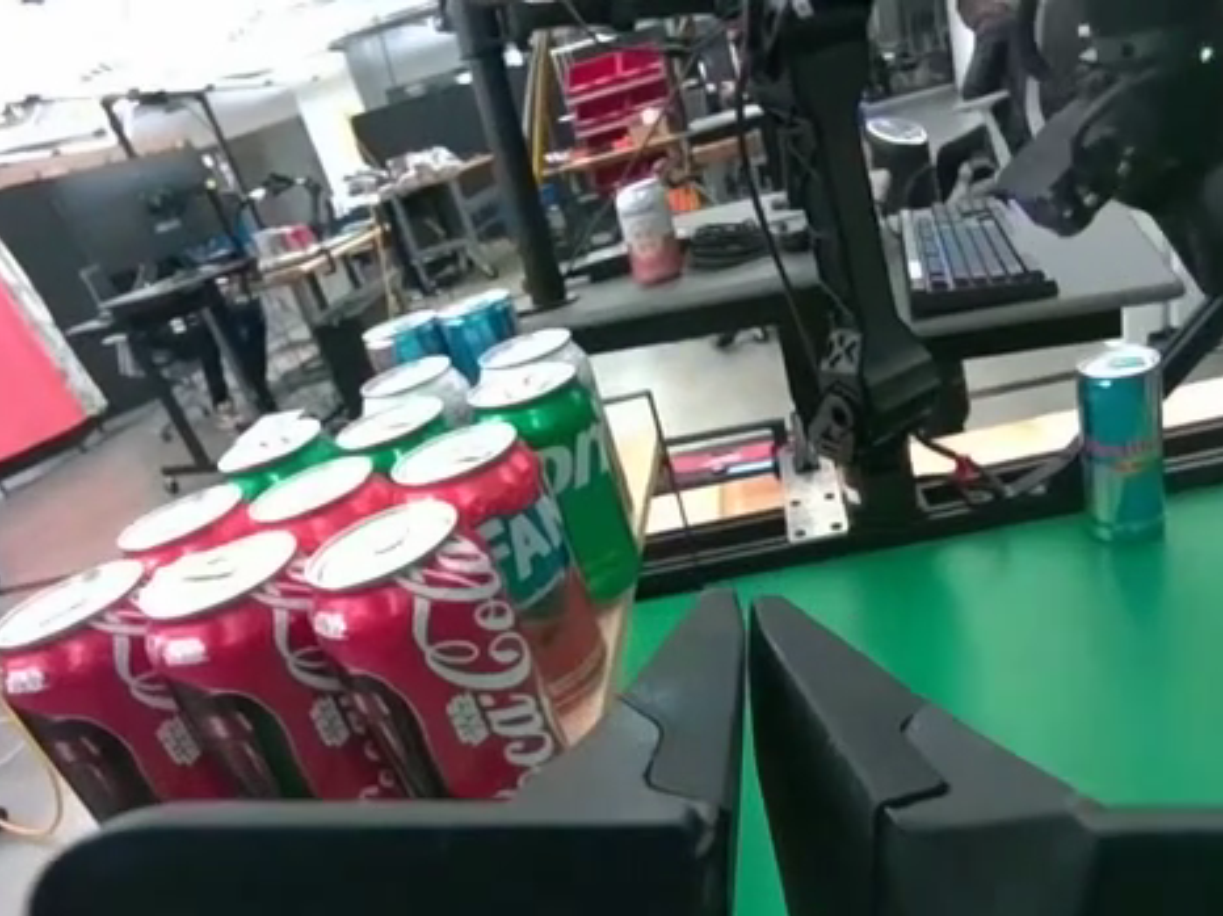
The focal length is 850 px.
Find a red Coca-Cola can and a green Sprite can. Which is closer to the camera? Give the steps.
Red Coca-Cola can: pixel (415, 618), depth ≈ 26.9 cm
Green Sprite can: pixel (539, 397), depth ≈ 39.6 cm
Compare the depths: 26.9 < 39.6
Closer to the camera: red Coca-Cola can
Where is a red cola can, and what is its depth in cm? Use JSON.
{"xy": [229, 639], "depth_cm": 28.4}
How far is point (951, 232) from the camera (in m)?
1.142
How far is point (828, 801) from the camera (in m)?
0.070
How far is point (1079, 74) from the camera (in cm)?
39.9
